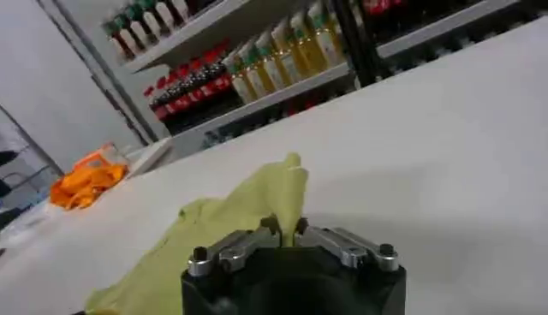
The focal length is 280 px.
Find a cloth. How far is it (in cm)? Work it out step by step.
Position in the image: (79, 188)
Endpoints: (56, 204), (116, 164)
Size in pixels = √((116 − 56)² + (204 − 164)²) = 72 px
Actual size ≈ 21.2 cm
Distance from the camera = focal length × actual size ÷ size in pixels = 280 × 21.2 ÷ 72 = 82.4 cm
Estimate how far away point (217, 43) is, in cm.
134.6
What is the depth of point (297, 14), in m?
1.02
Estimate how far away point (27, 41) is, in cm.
196.7
